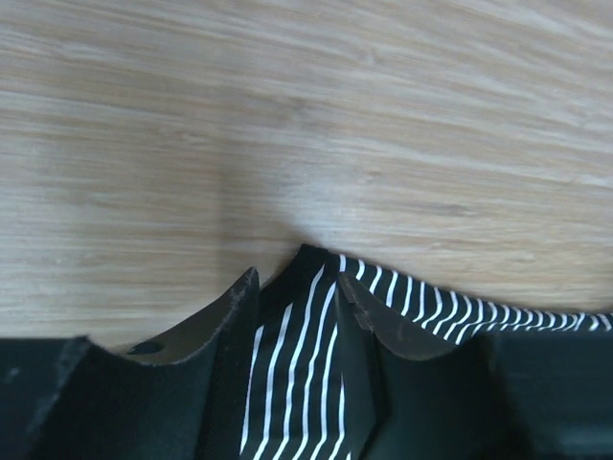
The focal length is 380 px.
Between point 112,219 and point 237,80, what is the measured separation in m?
0.064

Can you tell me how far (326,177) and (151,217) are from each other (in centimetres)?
6.7

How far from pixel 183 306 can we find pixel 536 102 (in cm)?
17.9

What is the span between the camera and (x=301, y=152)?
5.64 inches

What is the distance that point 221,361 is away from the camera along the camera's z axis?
7.2 centimetres

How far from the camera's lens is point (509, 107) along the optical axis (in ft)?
0.547

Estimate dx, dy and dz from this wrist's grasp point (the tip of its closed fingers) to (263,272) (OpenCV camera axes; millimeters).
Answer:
(-14, -2, 4)

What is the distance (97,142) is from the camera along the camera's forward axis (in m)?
0.121

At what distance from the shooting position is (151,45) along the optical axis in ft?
0.386

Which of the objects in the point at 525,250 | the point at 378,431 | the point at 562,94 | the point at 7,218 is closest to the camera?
the point at 378,431

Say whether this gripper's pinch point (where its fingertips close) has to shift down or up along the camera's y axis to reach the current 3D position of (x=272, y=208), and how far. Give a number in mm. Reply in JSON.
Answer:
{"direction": "up", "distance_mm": 27}

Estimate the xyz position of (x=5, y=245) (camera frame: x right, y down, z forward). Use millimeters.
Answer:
(-99, 4, 121)

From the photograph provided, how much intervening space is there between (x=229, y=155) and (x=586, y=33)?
0.169 m

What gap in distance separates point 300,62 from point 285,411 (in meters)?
0.151

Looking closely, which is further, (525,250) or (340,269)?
(525,250)

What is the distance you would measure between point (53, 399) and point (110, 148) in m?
0.110

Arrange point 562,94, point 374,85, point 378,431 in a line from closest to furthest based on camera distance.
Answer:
point 378,431 < point 374,85 < point 562,94

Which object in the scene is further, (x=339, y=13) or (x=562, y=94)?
(x=562, y=94)

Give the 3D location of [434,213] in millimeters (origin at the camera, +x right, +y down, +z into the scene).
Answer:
(58, -9, 171)

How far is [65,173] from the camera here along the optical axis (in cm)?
12.1

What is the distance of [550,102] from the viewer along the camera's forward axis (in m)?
0.173

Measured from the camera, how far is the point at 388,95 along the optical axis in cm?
14.7

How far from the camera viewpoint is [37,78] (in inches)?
4.37

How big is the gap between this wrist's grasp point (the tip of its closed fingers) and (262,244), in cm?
1.9

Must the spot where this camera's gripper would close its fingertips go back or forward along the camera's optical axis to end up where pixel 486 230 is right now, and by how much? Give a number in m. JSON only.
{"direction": "forward", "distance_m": 0.035}

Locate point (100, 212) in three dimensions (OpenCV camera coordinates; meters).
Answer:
(-0.071, -0.007, 0.127)

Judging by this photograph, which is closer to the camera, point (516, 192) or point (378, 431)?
point (378, 431)
